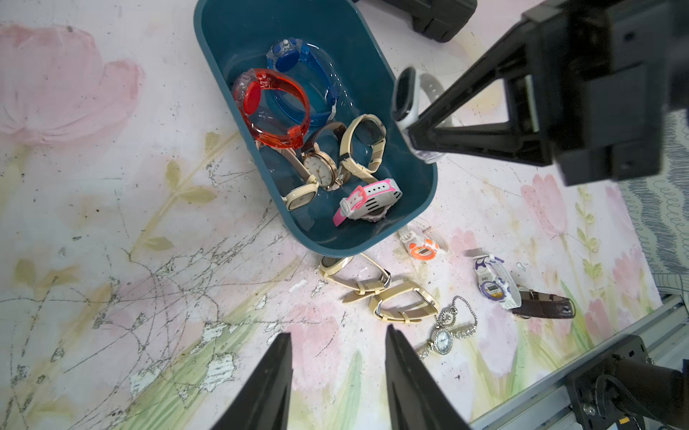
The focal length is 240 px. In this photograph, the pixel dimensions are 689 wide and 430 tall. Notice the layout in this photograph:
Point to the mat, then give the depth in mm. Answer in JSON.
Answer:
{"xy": [112, 187], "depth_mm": 202}

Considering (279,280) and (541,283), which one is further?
(541,283)

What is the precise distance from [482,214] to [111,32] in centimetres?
46.4

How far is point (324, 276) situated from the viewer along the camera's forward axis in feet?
0.735

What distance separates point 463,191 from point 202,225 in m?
0.324

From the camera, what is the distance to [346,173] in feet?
0.852

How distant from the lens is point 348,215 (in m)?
0.242

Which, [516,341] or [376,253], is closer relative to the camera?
[376,253]

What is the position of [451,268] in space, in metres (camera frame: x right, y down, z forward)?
(0.143, 0.070, 0.306)

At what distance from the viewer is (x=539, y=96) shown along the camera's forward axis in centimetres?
11.1

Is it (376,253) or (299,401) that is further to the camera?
(376,253)

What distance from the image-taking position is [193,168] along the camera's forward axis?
226 mm

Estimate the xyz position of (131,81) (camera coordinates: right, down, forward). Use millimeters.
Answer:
(-193, -111, 224)

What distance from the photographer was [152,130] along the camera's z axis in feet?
0.727

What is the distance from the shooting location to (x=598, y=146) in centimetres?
9.8

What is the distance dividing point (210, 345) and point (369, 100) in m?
0.281

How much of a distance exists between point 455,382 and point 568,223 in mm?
333

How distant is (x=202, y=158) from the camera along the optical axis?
23.1 centimetres
